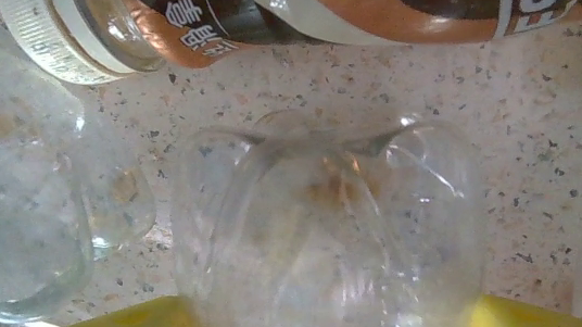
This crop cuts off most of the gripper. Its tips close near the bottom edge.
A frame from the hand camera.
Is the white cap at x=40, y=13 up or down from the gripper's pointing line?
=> Shift up.
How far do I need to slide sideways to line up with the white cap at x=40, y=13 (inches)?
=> 2.2 in left, roughly.
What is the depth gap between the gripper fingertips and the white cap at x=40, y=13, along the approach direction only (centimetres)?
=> 1.9 cm in the pointing direction.
